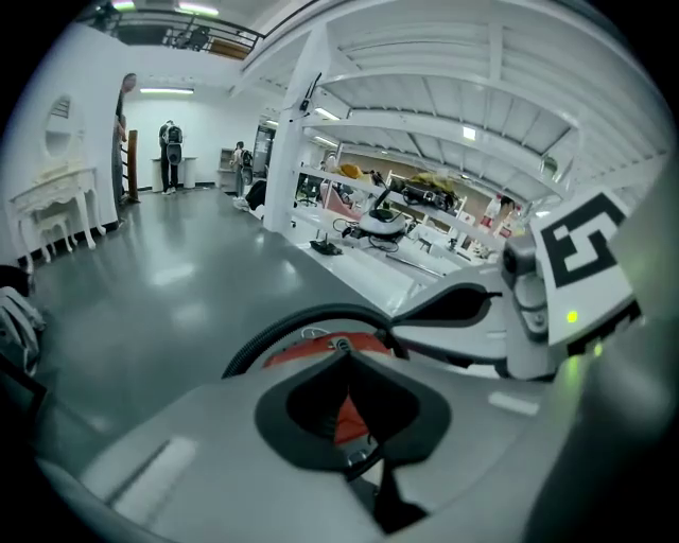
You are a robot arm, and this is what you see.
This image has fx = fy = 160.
Seen from the camera, pixel (394,299) lies at a depth of 1.5 meters.
The camera is separated from pixel (314,199) by 5.0 meters.
Of pixel (283,237) and pixel (377,310), nearest the camera position is pixel (377,310).
The estimated depth of pixel (293,214) from the camera is 1.6 meters.
